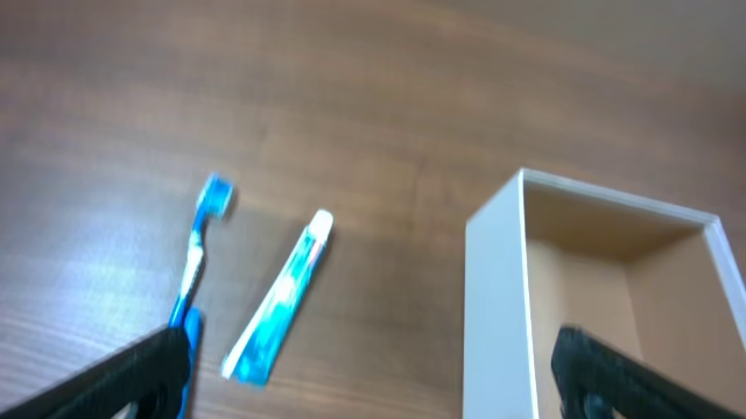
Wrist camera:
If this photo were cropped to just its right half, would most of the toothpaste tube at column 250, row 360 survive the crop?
No.

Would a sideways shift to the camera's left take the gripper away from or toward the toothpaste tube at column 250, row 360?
Toward.

